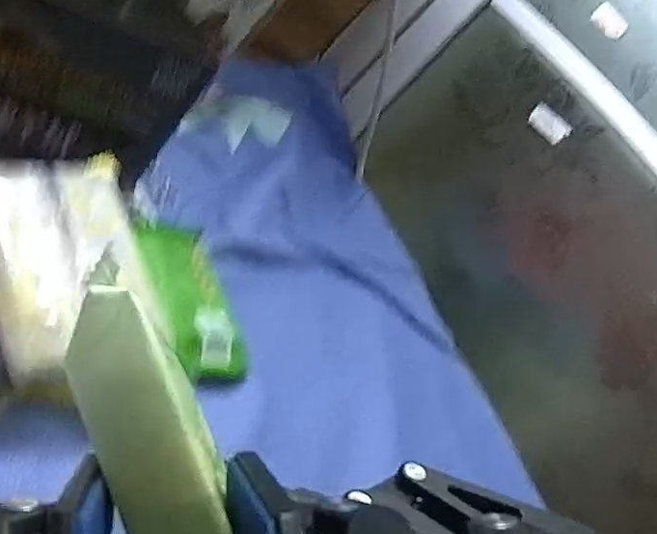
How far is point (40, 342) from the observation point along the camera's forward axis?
0.207 metres

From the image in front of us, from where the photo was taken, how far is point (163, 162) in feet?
1.395

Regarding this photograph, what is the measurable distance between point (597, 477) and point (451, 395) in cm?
20.7

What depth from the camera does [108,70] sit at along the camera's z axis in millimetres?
304

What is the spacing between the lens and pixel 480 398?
54.3cm

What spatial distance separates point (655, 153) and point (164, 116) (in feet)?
1.480

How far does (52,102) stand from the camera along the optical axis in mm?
301

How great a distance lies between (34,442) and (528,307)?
0.518 meters

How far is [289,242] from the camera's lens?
0.461 meters

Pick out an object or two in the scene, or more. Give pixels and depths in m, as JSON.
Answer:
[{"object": "pale green foil snack packet", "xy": [154, 453], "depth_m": 0.120}]

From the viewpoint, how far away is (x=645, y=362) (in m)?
0.584

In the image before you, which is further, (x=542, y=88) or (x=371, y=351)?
(x=542, y=88)

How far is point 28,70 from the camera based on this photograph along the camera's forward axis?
283mm

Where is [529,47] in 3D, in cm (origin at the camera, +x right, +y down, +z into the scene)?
(20.0, -21.0, 65.7)

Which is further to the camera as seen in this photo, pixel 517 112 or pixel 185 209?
pixel 517 112

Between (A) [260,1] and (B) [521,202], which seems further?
(B) [521,202]

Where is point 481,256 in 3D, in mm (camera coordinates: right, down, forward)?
(147, -11, 677)

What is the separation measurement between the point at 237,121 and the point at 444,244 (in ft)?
0.831
